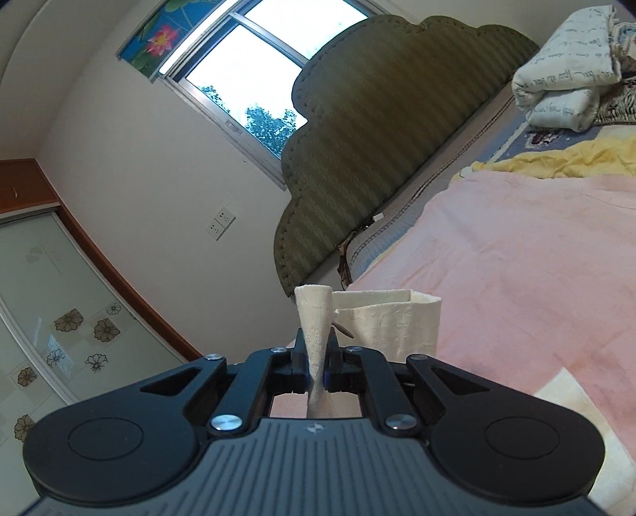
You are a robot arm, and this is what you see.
Along the viewing direction, how far away is pixel [237, 271]?
Options: 8.1 feet | 5.3 feet
5.3 feet
depth check: pixel [249, 338] beyond pixel [445, 413]?
Options: Yes | No
Yes
Depth reading at pixel [516, 283]?
Options: 1.0 feet | 1.5 feet | 2.3 feet
1.0 feet
Is pixel [475, 143] or is pixel [270, 158] the farther one from the camera?
Options: pixel [475, 143] | pixel [270, 158]
pixel [270, 158]
What's the camera's distance to pixel [215, 147]?
Options: 3.0 feet | 4.7 feet
4.7 feet
